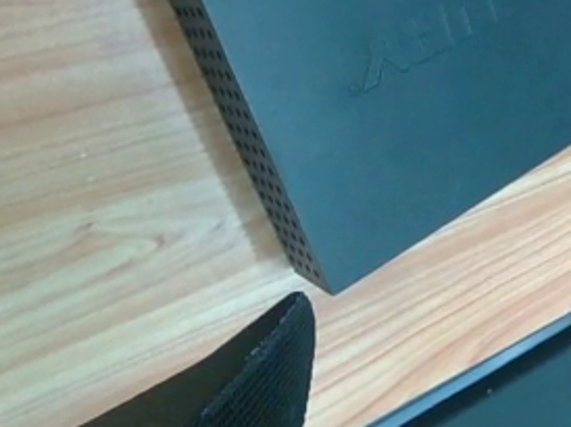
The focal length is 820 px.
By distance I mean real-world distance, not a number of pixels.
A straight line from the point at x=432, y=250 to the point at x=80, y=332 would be four inches long.
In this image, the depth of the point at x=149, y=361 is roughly nine inches.
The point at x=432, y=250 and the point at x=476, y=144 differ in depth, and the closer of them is the point at x=476, y=144.
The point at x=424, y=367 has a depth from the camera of ten inches.
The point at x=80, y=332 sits eight inches from the camera.
